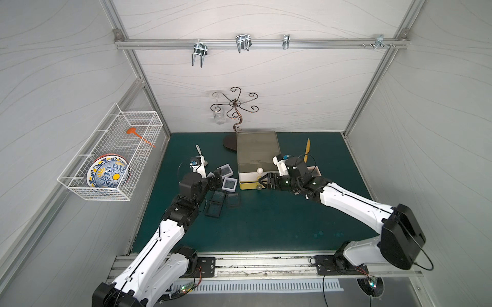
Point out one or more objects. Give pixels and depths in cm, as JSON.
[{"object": "aluminium top rail", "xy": [121, 44], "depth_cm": 78.7}, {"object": "clear glass cup", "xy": [219, 119], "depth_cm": 105.5}, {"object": "metal hook", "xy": [379, 41], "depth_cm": 77.9}, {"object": "metal hook", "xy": [201, 49], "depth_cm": 80.1}, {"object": "dark metal scroll stand", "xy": [233, 113], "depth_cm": 86.0}, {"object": "blue yellow patterned plate", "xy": [110, 171], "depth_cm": 63.9}]
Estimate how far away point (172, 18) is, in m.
0.774
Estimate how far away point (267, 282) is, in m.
0.721
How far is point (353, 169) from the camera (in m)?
1.078
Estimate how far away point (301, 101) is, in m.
1.093
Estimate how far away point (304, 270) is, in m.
0.743
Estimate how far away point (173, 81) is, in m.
0.976
